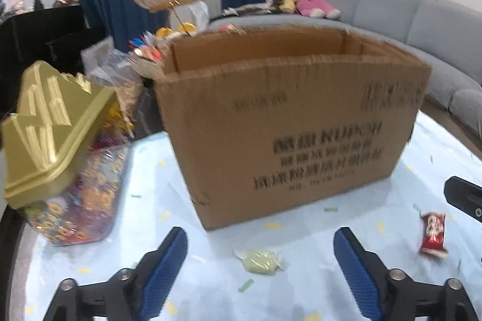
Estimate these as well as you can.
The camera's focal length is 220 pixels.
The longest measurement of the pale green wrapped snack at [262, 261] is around 3 cm.
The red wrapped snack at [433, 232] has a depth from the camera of 17 cm.
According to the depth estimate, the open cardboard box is 15 cm from the camera.
